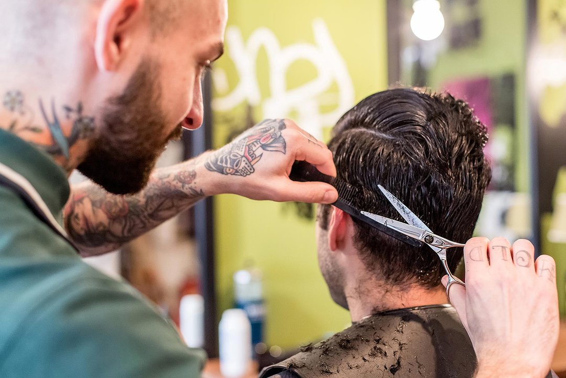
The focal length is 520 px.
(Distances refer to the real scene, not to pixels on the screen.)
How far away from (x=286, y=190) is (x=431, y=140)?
0.34 metres

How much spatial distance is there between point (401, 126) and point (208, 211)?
50.0 inches

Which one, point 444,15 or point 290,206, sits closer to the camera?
point 290,206

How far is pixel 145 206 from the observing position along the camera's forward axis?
141 cm

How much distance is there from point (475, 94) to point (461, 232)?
2.10 metres

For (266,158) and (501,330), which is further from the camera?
(266,158)

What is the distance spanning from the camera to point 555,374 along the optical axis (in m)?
1.17

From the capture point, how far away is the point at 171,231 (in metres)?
2.29

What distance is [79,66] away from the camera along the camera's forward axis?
767 mm

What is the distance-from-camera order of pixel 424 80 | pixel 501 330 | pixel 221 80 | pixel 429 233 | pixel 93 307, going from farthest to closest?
pixel 424 80 → pixel 221 80 → pixel 429 233 → pixel 501 330 → pixel 93 307

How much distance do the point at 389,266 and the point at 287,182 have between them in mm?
314

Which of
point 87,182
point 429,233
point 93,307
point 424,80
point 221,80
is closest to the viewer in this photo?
point 93,307

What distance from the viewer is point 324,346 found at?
1.11 m

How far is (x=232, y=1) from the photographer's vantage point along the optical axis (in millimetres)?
2322

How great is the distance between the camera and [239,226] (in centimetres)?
237

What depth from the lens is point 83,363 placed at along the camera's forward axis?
580mm

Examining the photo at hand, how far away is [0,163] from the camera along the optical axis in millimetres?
669

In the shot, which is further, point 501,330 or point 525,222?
point 525,222

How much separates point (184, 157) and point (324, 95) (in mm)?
755

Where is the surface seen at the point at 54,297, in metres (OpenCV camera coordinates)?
(-0.26, 0.12, 0.59)

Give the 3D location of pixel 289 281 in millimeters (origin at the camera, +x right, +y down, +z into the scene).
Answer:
(29, 438, 2457)

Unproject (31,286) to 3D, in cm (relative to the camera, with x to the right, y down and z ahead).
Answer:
(-29, 11, 60)

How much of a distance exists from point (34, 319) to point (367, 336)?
0.73m
